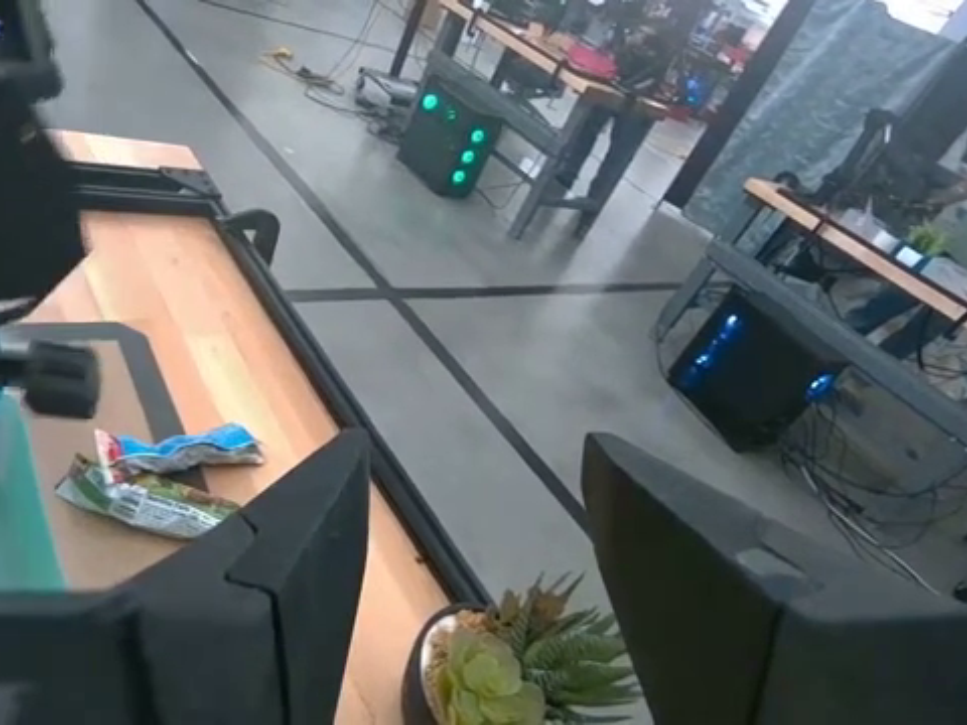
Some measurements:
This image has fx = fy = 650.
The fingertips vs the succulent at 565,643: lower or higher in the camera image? The fingertips are higher in the camera image.
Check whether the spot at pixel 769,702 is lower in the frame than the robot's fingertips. Yes.
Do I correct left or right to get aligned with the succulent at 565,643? That's right.
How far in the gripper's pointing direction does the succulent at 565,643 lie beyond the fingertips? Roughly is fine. About 19 centimeters, forward only.
